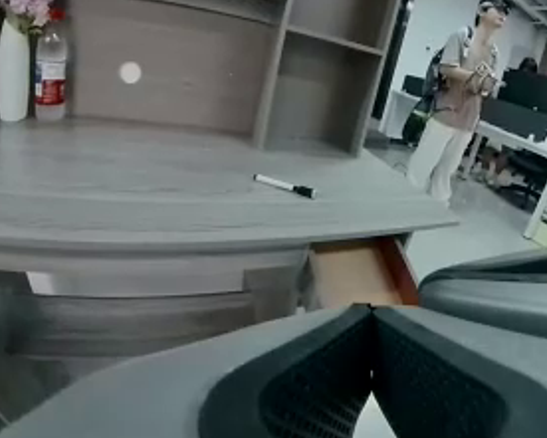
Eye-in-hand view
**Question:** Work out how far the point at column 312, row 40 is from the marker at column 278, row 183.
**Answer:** 41.7 centimeters

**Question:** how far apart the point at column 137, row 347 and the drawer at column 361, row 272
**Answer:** 56.9 centimeters

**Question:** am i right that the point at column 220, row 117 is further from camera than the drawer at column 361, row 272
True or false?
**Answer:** True

